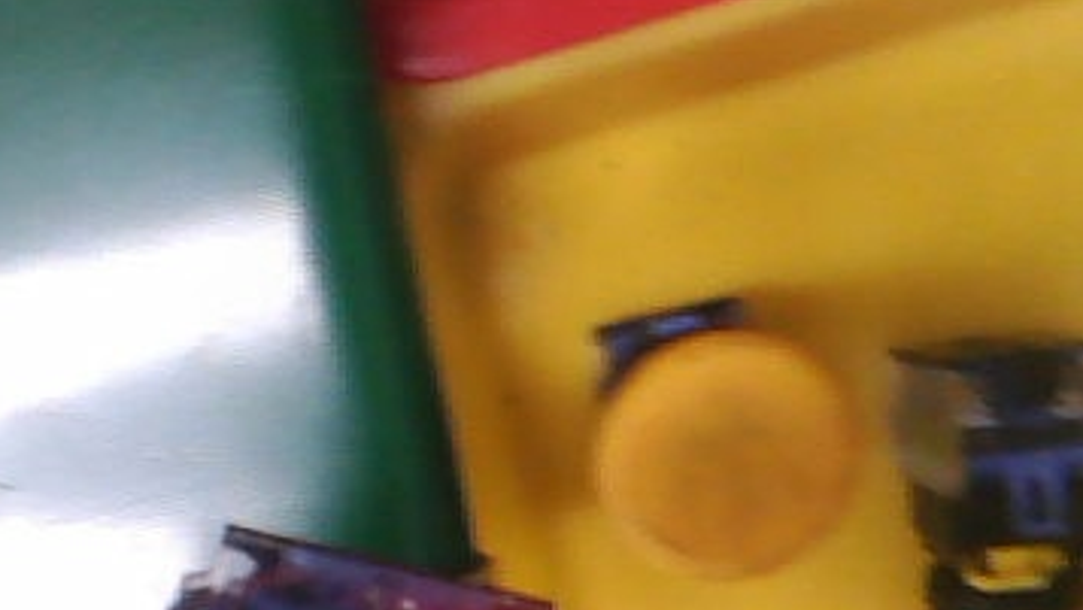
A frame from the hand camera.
Operator: Where along the depth axis is the yellow button at [729, 438], counting from the camera?
Robot: About 22.0 cm
Operator: What's the yellow button at [729, 438]'s width?
Robot: About 3.6 cm
Operator: Estimate the distance between the camera and the yellow tray.
Robot: About 28.6 cm
